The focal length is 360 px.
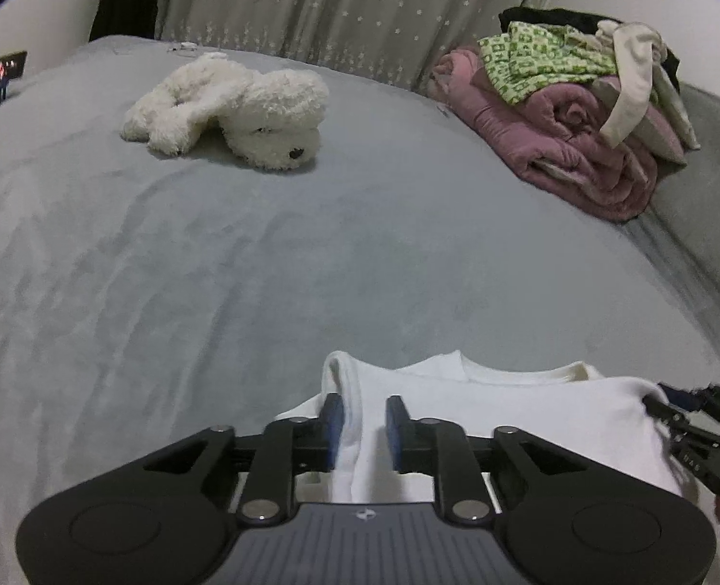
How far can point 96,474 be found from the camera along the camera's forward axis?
120 millimetres

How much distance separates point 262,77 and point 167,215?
202 millimetres

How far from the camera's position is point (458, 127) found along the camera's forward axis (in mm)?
981

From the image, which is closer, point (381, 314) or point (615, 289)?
point (381, 314)

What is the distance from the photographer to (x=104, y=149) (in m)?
0.33

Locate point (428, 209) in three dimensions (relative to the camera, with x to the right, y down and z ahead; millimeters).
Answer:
(88, -108, 445)

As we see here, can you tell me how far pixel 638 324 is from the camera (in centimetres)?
45.2

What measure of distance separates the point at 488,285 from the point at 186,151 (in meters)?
0.37

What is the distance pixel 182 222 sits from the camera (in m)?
0.27

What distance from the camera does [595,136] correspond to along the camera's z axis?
0.73 meters

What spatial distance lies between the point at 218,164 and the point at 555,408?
1.311 ft

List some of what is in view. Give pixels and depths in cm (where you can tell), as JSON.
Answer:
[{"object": "bed", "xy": [266, 275], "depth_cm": 26.3}, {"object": "white T-shirt", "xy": [506, 419]}]

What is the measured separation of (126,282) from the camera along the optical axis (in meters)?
0.21

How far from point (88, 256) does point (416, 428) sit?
0.26 m

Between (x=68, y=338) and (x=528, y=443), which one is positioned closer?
(x=528, y=443)

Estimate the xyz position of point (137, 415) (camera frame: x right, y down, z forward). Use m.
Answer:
(-0.118, 0.063, 0.152)

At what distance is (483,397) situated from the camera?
0.19 metres

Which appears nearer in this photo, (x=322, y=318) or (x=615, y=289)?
(x=322, y=318)
